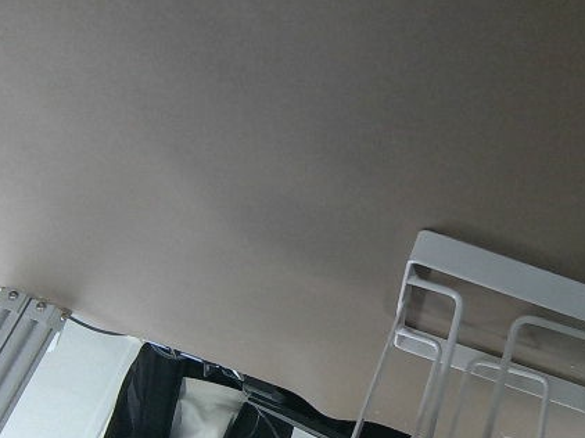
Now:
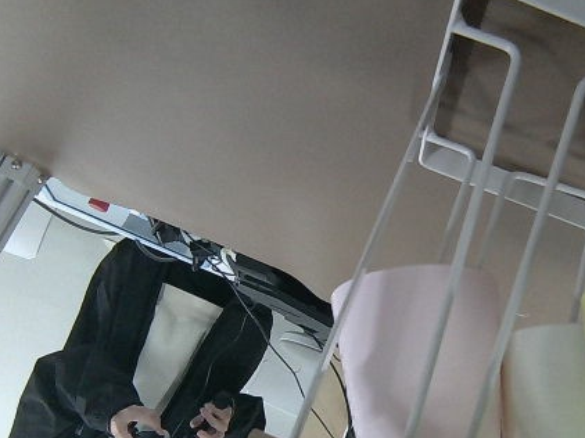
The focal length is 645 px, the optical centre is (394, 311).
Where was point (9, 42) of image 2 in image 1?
[38, 233]
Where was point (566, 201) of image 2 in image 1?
[520, 379]
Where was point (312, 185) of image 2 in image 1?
[307, 340]
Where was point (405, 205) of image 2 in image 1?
[390, 360]
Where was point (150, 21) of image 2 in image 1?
[161, 237]
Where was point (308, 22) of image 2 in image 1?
[293, 252]
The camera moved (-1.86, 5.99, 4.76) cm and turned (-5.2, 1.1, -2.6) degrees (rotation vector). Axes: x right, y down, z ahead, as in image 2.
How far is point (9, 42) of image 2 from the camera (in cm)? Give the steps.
Same point in image 1: (38, 233)
Lens distortion: small
Corrected for the turn = (38, 233) rotated by (5.2, -1.1, 2.6) degrees = (21, 155)
Shift in y = 155 − 42 = 113 px
Pixels from centre = 155 − 311 = -156 px
Depth = (focal length × move down − pixels from centre × move ahead) ÷ shift = (645 × 5.99 − (-156) × 4.76) ÷ 113 = (3863.55 − (-742.56)) ÷ 113 = 4606.11 ÷ 113 = 40.8 cm
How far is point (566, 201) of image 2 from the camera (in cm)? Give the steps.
Same point in image 1: (520, 379)
Lens distortion: small
Corrected for the turn = (520, 379) rotated by (5.2, -1.1, 2.6) degrees = (505, 325)
Shift in y = 325 − 201 = 124 px
Pixels from centre = 325 − 311 = 14 px
Depth = (focal length × move down − pixels from centre × move ahead) ÷ shift = (645 × 5.99 − 14 × 4.76) ÷ 124 = (3863.55 − 66.64) ÷ 124 = 3796.91 ÷ 124 = 30.6 cm
